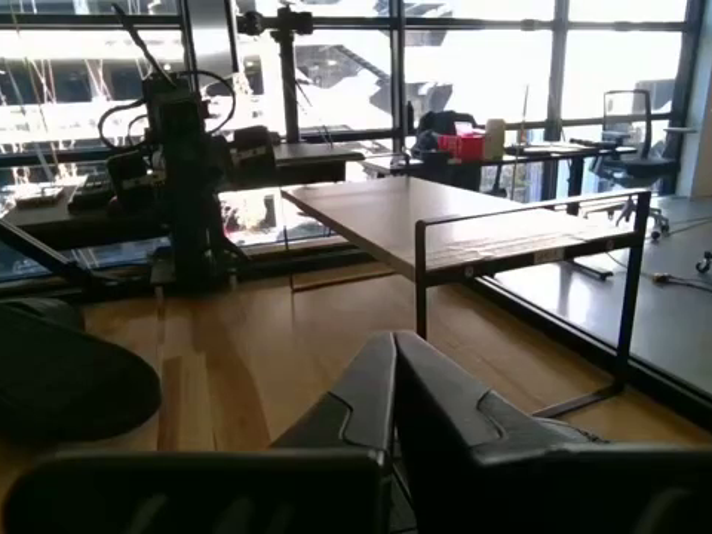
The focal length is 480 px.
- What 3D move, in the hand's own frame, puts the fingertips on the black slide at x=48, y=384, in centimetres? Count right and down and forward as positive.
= (-25.3, 16.6, 22.7)
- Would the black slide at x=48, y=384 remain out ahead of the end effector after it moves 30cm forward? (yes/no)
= no
